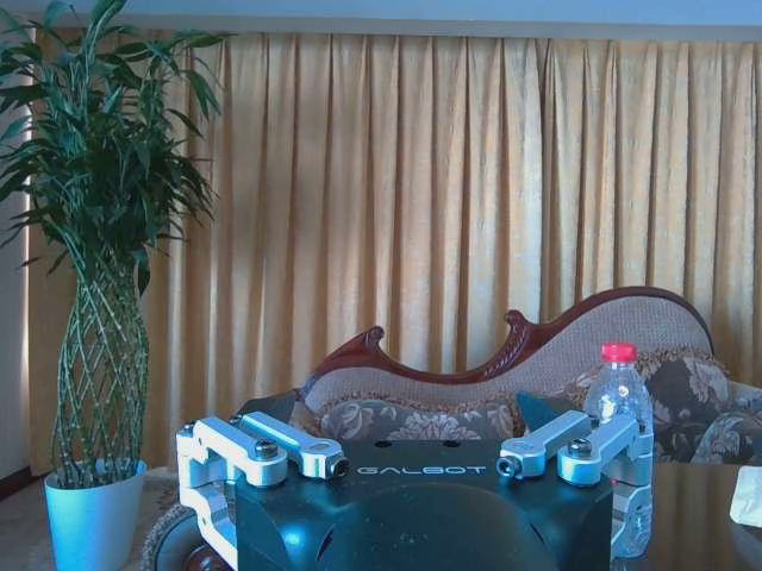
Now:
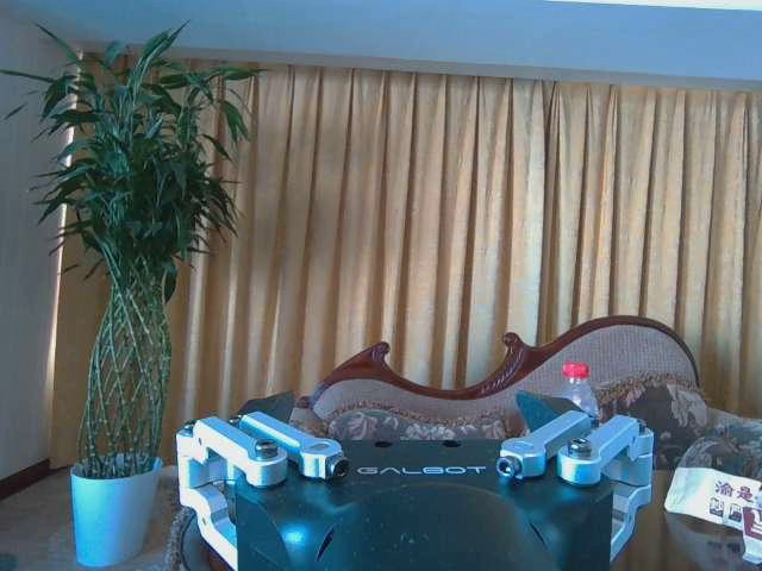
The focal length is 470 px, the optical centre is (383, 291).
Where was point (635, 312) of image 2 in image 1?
[642, 282]
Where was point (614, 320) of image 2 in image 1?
[624, 292]
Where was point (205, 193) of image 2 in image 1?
[174, 173]
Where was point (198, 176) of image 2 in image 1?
[165, 155]
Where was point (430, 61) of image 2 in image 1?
[414, 20]
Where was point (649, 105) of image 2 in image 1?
[650, 61]
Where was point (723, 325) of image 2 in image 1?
[734, 292]
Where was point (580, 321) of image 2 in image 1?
[585, 295]
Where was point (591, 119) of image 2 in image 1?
[588, 79]
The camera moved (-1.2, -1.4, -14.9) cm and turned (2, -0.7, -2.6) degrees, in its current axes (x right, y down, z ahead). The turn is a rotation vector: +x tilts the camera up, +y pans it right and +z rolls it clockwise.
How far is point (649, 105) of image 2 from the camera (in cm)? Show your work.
In image 1: (650, 61)
Lens distortion: small
Corrected for the turn = (650, 61) rotated by (-2, 0.7, 2.6) degrees = (663, 92)
Parallax in x = 663 − 649 = 14 px
Pixels from centre = 663 − 383 = 280 px
Depth = (focal length × move right − pixels from centre × move ahead) / parallax = (470 × (-1.2) − 280 × (-14.9)) / 14 = (-564 − (-4172)) / 14 = 3608 / 14 = 257.7 cm
